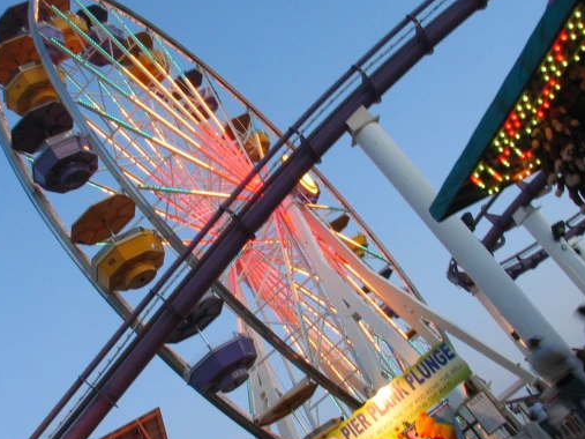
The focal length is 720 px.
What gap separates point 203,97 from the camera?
2233 centimetres

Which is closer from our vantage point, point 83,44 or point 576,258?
point 83,44

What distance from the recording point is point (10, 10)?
2035 cm

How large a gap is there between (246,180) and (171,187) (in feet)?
6.54

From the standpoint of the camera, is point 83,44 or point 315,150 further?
point 83,44

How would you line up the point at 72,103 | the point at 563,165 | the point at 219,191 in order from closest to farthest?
the point at 563,165, the point at 72,103, the point at 219,191

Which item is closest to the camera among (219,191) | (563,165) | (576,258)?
(563,165)

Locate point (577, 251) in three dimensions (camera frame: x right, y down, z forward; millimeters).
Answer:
(10108, 1142, 26085)

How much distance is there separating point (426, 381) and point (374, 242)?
12377mm

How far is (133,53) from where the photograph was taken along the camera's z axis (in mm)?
21453

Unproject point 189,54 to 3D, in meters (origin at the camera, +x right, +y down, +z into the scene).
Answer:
(-3.15, -5.02, 22.33)

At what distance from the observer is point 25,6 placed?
66.7ft

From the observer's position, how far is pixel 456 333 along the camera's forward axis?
15.0 m

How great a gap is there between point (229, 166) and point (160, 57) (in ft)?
14.5

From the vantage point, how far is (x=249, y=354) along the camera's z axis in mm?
16467

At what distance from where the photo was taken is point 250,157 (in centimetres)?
2250

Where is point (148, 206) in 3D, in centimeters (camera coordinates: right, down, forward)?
(-310, -28, 1548)

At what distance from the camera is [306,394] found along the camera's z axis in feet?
57.6

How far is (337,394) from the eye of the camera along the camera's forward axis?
732 inches

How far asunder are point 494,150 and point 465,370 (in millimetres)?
3658

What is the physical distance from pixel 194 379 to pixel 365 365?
174 inches

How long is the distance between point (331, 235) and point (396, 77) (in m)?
3.99

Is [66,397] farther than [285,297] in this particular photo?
No
